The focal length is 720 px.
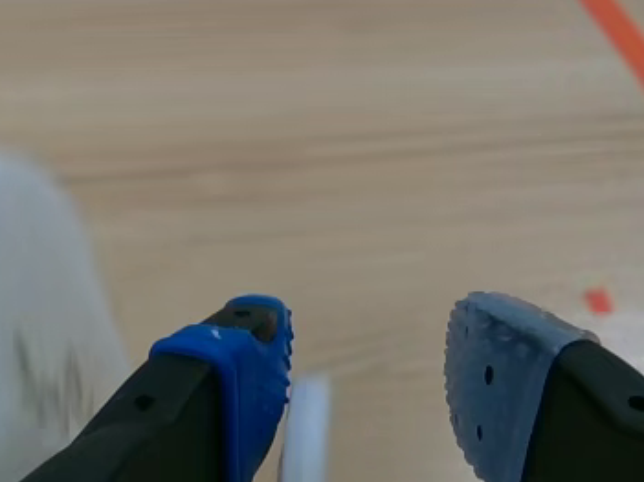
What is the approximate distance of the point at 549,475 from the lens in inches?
4.44

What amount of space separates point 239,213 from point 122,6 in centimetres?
16.6

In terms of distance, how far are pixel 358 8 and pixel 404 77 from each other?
65 millimetres

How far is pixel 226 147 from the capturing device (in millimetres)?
299

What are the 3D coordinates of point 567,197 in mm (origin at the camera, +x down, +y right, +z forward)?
(-17, 97, 287)

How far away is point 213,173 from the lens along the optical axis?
0.944 ft

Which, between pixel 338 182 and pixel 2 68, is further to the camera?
pixel 2 68

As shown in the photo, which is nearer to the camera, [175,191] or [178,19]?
[175,191]

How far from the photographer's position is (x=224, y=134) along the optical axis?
0.305 metres

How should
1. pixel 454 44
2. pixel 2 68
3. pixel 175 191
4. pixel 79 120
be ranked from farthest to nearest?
pixel 454 44, pixel 2 68, pixel 79 120, pixel 175 191

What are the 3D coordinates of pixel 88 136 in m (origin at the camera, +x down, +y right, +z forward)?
(-0.043, -0.097, 0.301)

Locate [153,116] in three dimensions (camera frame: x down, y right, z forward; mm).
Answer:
(-53, -72, 312)

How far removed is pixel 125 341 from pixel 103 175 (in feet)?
0.274

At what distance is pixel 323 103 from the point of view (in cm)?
32.3

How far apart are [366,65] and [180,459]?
0.273 m

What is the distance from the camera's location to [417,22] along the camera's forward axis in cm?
37.5

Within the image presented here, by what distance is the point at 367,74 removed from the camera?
0.341 m

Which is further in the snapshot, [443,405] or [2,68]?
[2,68]

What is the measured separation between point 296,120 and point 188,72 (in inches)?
2.39

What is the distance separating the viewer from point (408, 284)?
252mm

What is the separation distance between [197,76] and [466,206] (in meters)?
0.139

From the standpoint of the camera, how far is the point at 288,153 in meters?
0.299

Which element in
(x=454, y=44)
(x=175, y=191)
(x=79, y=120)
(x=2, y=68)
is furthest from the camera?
(x=454, y=44)
